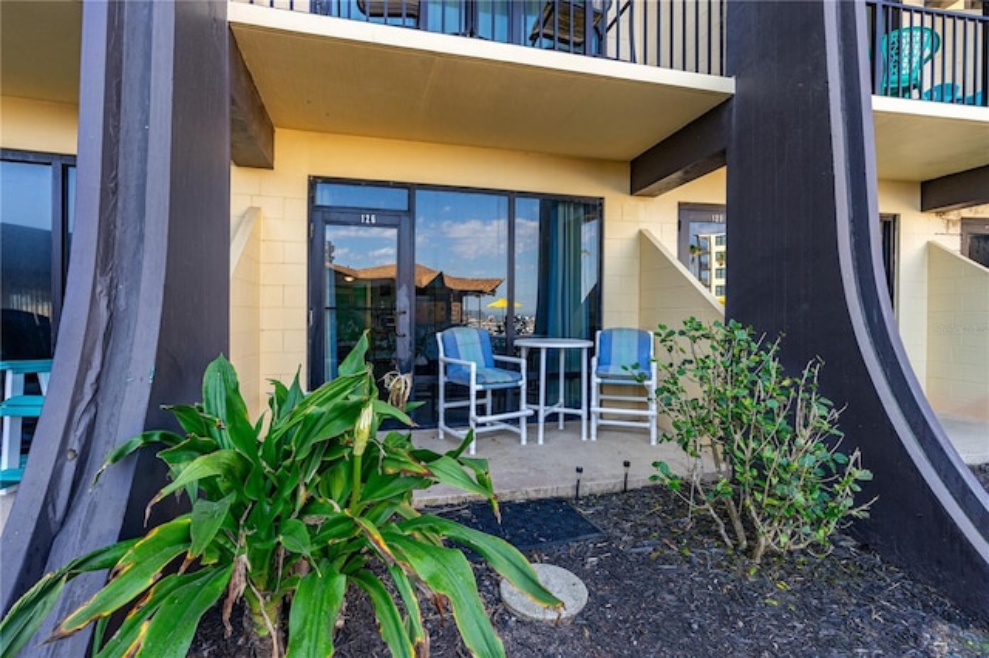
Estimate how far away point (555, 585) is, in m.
1.81
